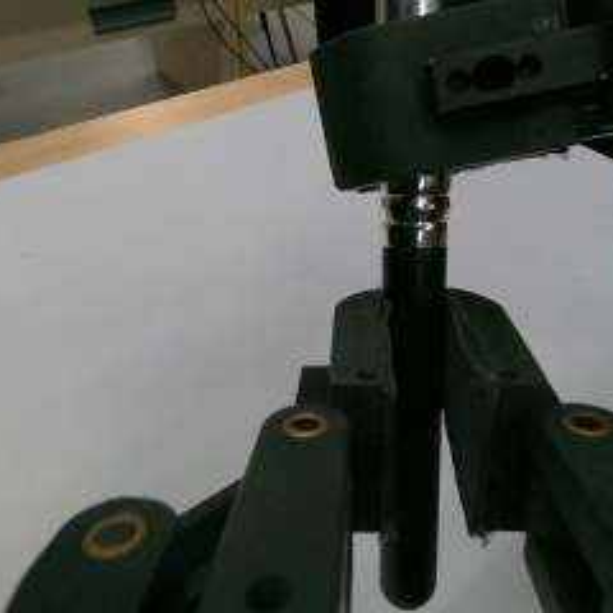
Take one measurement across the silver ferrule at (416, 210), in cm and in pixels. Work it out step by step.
Physical span ≈ 1.0 cm
Endpoints: (384, 210), (448, 210)
Span in pixels = 448 − 384 = 64 px
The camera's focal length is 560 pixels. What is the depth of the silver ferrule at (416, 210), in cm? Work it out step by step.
Depth = focal length × physical span ÷ span in pixels = 560 × 1.0 ÷ 64 = 8.8 cm
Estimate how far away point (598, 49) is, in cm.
6.8
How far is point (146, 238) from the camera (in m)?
0.333
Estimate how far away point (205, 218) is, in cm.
34.9
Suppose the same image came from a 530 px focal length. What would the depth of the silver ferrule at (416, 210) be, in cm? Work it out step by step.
Depth = focal length × physical span ÷ span in pixels = 530 × 1.0 ÷ 64 = 8.3 cm
